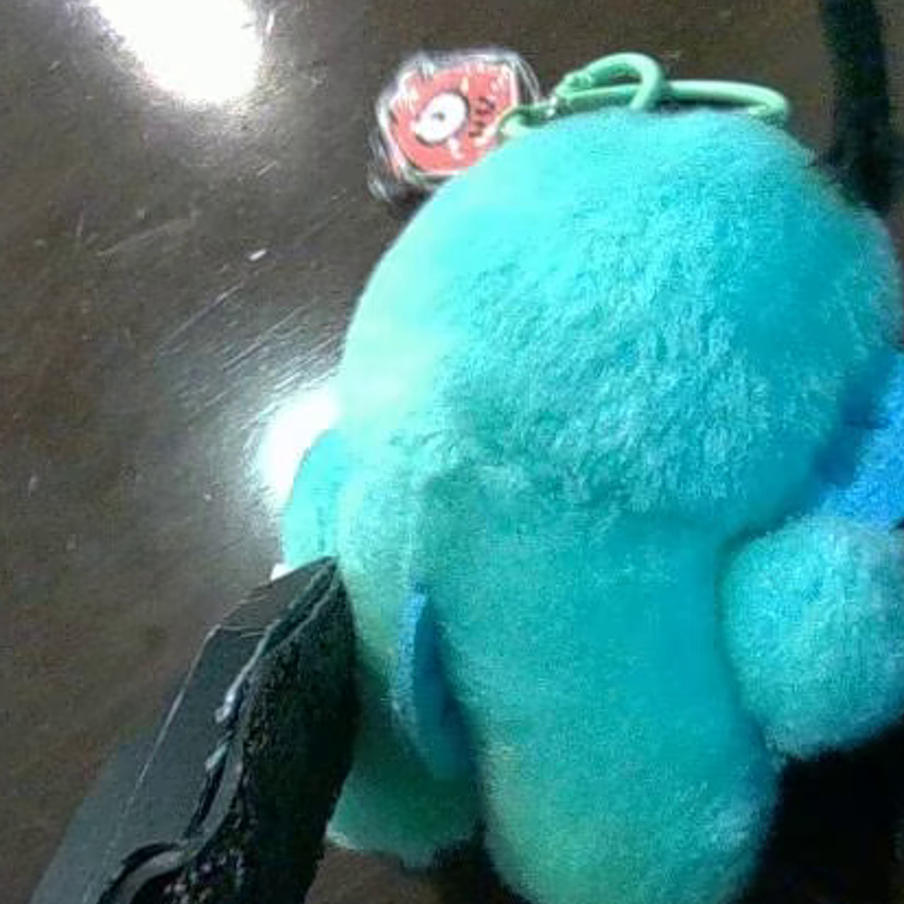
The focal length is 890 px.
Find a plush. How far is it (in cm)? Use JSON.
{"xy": [627, 524], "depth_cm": 8.2}
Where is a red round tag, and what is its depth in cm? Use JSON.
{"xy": [452, 117], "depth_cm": 15.4}
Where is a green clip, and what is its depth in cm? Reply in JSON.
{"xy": [646, 86], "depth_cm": 13.9}
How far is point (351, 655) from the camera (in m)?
0.097
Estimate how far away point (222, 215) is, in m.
0.163
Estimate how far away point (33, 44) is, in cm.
19.4
